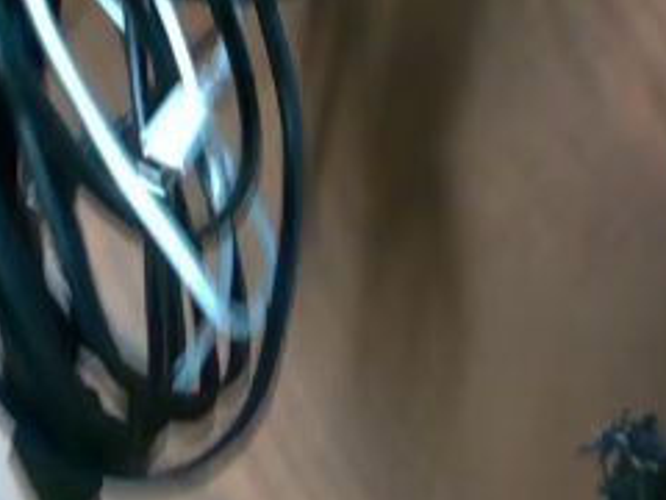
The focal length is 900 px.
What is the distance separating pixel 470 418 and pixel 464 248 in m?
0.057

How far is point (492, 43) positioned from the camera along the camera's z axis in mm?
345

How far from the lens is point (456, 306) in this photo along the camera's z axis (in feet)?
1.068

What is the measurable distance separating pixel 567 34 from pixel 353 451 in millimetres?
168

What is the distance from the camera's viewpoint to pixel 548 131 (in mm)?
342

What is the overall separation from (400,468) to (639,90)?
0.159m

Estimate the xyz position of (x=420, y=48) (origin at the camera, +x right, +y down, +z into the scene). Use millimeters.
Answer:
(29, -73, 340)

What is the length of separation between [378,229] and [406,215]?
0.011m

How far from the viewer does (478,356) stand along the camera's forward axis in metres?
0.324

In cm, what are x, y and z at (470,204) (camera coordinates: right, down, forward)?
(4.5, -1.6, 33.3)

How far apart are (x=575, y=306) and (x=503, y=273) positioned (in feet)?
0.085

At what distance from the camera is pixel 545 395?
0.326 m

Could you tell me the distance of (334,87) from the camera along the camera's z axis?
0.332 meters

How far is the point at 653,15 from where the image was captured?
357 mm

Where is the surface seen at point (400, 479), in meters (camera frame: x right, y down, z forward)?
(0.020, 0.075, 0.312)

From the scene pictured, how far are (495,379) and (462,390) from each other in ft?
0.039

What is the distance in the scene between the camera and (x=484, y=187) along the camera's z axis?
1.098 feet

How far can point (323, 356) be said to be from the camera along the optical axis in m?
0.314
